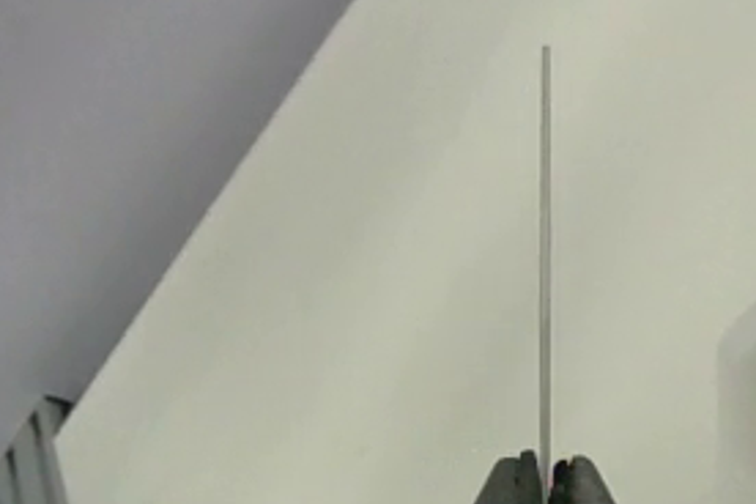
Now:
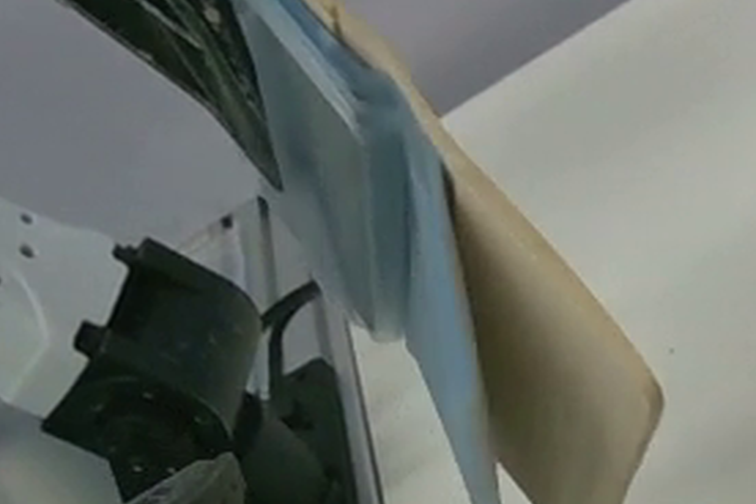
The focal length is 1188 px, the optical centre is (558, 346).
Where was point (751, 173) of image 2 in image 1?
[394, 343]
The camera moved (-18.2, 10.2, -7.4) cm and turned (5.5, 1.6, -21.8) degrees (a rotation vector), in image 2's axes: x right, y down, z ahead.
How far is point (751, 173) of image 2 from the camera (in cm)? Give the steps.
In image 1: (394, 343)
Lens distortion: small
Corrected for the turn = (394, 343) rotated by (-5.5, -1.6, 21.8) degrees = (352, 387)
Parallax in x = 352 - 751 = -399 px
Pixels from centre = 352 - 558 = -206 px
Depth = (focal length · move right - pixels from centre · move ahead) / parallax = (1188 · (-18.2) - (-206) · (-7.4)) / (-399) = (-21621.6 - 1524.4) / (-399) = -23146 / (-399) = 58.0 cm
